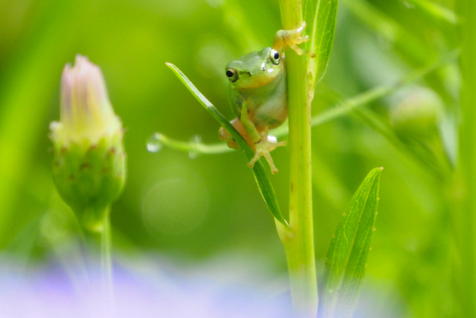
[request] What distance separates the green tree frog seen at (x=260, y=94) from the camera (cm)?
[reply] approx. 10.2 cm
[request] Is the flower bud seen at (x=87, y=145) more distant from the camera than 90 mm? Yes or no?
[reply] yes
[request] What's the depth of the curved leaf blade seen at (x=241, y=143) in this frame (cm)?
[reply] approx. 9.9 cm
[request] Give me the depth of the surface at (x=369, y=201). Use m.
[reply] approx. 0.097 m
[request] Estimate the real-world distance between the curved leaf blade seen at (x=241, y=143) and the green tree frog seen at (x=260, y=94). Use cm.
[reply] approx. 0.7 cm
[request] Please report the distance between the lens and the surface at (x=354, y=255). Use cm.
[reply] approx. 9.7 cm
